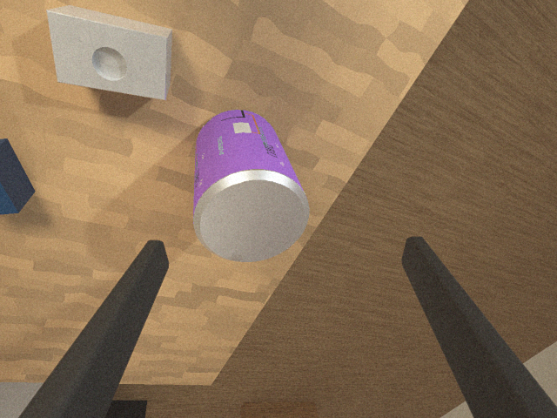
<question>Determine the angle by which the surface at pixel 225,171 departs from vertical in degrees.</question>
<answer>~1°</answer>
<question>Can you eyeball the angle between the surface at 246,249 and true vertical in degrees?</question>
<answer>~90°</answer>
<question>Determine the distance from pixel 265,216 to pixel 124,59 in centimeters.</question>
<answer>~13 cm</answer>
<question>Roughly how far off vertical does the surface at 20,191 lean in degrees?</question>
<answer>~0°</answer>
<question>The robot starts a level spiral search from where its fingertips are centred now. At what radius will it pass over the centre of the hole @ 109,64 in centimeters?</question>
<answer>~10 cm</answer>
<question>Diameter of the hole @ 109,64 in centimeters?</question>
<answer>~2 cm</answer>
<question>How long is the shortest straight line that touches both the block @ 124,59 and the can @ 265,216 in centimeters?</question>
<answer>~4 cm</answer>
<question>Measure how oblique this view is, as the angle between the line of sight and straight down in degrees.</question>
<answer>~38°</answer>
